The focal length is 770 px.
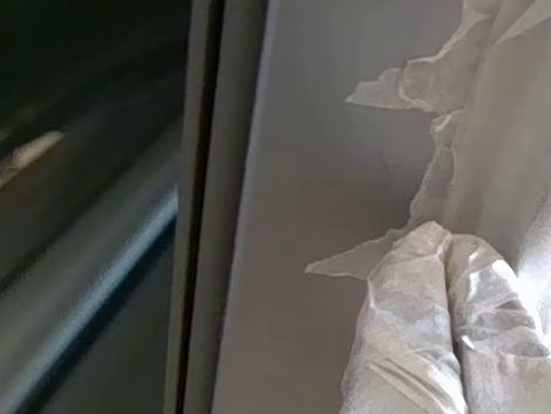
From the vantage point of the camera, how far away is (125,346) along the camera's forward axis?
16.78 inches

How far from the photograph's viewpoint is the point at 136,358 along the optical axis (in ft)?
1.385

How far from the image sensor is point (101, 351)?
42.0cm

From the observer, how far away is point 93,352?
16.48 inches
